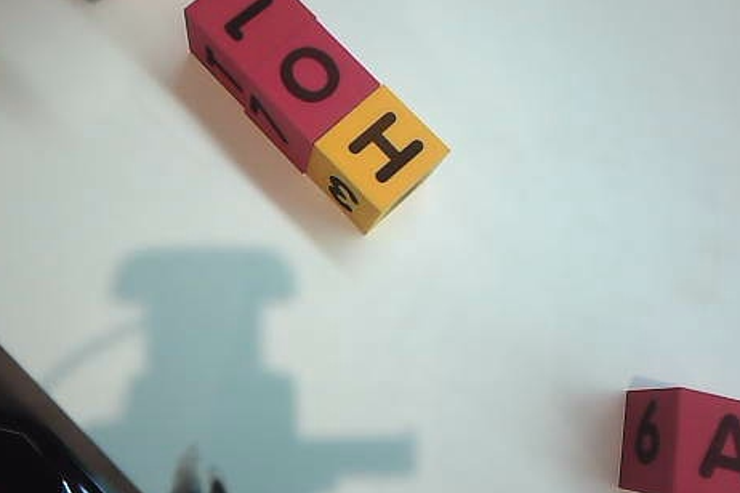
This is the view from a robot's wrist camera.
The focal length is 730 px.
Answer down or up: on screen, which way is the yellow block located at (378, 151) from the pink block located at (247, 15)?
down
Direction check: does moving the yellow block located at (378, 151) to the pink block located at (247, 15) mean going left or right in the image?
left
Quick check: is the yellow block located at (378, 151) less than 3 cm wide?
No
